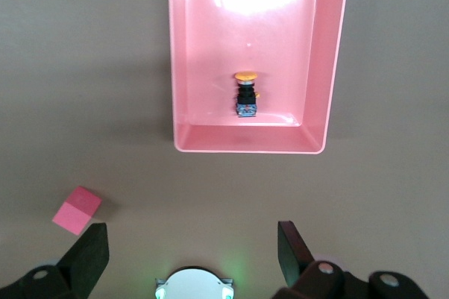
1. how far do my fingers have to go to hit the pink plastic bin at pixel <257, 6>, each way
Give it in inches. A rough figure will do.
4 inches to the right; 8 inches up; 14 inches forward
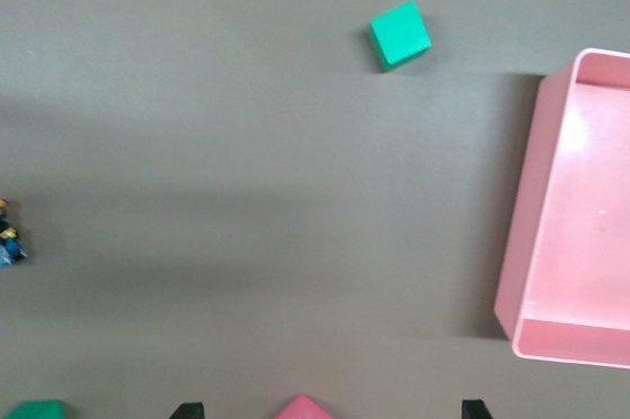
2. how far do my fingers have to go to hit the green cube at pixel <398, 34>, each way
Give it in inches. A rough figure will do.
2 inches to the right; 10 inches up; 12 inches forward
